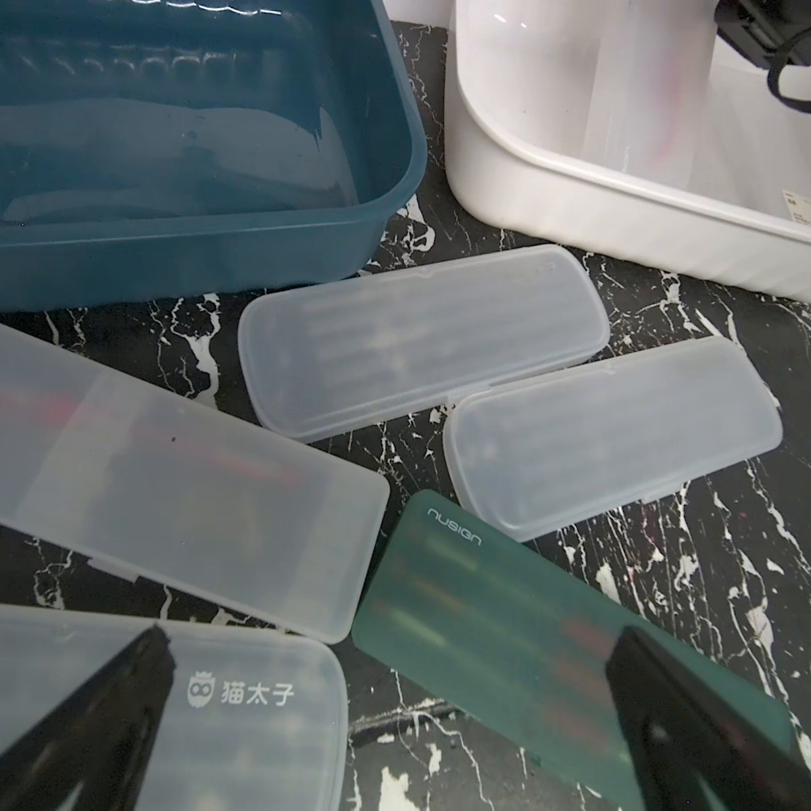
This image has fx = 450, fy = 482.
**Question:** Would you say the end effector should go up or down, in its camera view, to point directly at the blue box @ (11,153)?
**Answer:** up

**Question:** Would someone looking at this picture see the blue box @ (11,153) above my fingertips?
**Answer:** yes

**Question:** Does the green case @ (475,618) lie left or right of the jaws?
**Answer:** right

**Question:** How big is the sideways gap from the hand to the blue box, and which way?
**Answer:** left 20.8 cm

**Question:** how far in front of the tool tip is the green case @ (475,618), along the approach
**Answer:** 7.1 cm

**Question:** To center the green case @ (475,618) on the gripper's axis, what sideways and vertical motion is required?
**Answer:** right 3.4 cm, down 8.0 cm

